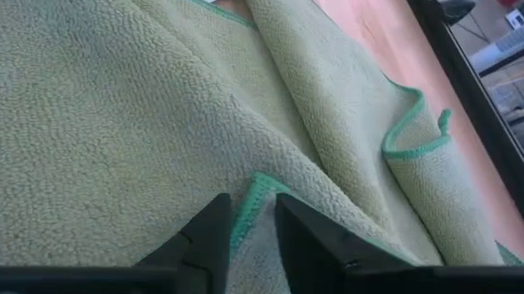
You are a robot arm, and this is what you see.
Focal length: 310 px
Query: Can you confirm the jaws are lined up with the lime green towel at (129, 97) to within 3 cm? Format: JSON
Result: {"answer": false}
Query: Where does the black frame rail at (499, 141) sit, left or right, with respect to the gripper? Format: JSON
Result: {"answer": "right"}
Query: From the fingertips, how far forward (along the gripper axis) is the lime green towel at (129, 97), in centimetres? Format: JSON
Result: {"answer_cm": 1.9}
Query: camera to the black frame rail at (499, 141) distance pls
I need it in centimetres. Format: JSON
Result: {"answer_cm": 28.8}
